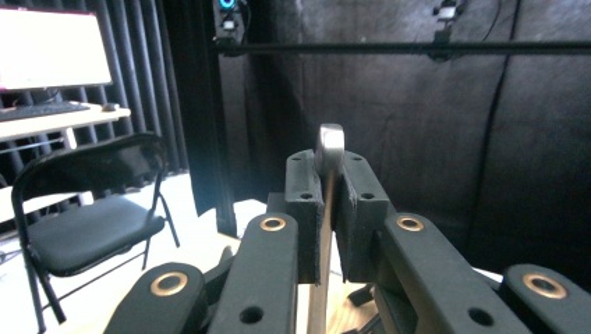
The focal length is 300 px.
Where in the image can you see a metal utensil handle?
[325, 209]

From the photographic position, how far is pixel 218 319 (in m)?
0.047

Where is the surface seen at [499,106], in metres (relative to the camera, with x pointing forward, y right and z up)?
(0.998, 0.679, 0.203)

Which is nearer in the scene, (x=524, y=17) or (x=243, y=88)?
(x=524, y=17)

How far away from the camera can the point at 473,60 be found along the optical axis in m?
1.004

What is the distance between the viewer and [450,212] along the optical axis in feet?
3.827

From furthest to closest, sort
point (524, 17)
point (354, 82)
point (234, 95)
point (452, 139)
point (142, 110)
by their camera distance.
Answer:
point (142, 110) > point (234, 95) > point (354, 82) > point (452, 139) > point (524, 17)

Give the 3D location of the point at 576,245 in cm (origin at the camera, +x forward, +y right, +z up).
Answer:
(99.1, 92.5, -25.8)

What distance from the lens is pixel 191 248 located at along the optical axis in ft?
2.156

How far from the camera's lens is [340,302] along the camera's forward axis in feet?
1.675

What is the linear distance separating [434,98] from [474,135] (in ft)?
0.631

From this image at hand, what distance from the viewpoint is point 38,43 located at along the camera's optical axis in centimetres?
140.2

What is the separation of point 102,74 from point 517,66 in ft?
6.183

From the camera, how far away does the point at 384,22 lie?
1090 millimetres

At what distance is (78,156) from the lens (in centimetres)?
79.6

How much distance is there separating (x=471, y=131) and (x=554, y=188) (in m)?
0.309

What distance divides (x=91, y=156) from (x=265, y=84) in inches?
33.47

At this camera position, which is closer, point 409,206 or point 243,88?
point 409,206
